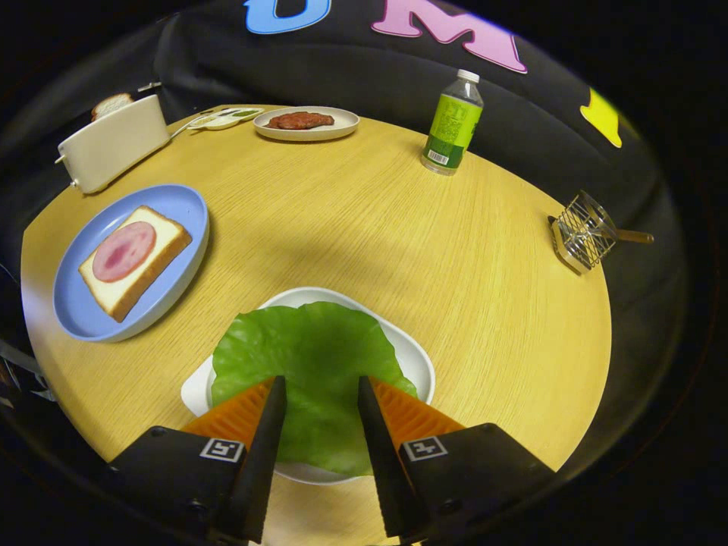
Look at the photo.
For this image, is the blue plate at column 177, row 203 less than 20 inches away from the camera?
yes
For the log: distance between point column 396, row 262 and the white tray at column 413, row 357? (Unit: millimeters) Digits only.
103
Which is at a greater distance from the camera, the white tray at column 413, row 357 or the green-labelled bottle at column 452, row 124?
green-labelled bottle
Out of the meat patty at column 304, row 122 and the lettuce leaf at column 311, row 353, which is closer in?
lettuce leaf
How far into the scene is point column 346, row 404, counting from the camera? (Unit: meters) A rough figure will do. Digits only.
0.13
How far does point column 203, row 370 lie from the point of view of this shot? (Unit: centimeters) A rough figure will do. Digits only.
13
